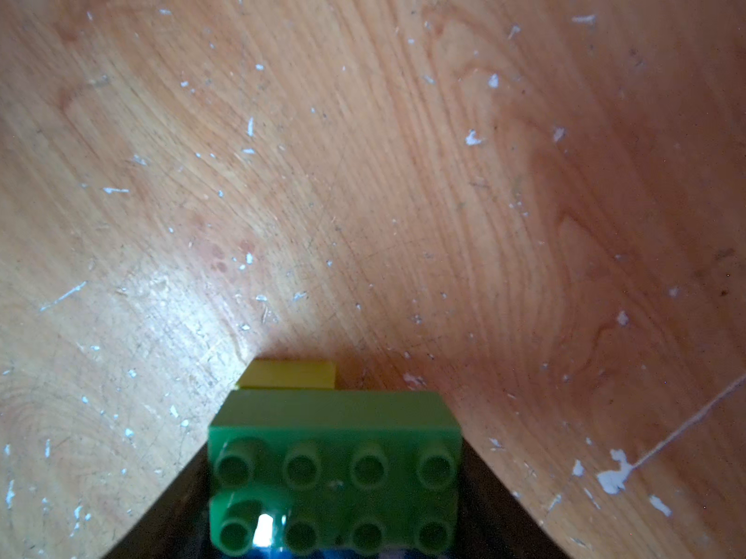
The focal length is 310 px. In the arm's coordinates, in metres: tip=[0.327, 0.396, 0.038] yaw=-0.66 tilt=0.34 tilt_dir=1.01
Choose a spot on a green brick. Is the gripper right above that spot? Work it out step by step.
Green brick: pixel (333, 464)
Spot straight below the gripper: (338, 453)
Error right in the picture ≈ -0.001 m
Error up in the picture ≈ 0.012 m, ignoring height (the point only appears below the landing spot because of the viewpoint)
Picture right, in the arm's axes = (cos(yaw), sin(yaw)) = (cos(-0.66), sin(-0.66)) = (0.790, -0.613)
Picture up, in the arm's axes = (-sin(yaw), cos(yaw)) = (0.613, 0.790)
Move = error right × picture right + error up × picture up = -0.001 × (0.790, -0.613) + 0.012 × (0.613, 0.790) = (0.007, 0.010) m
New position = tip + move = (0.327, 0.396) + (0.007, 0.010) = (0.334, 0.406) m
Length of the move = √(0.007² + 0.010²) = 0.012 m
Lined up (within 0.02 m)? 0.012 < 0.02, so yes
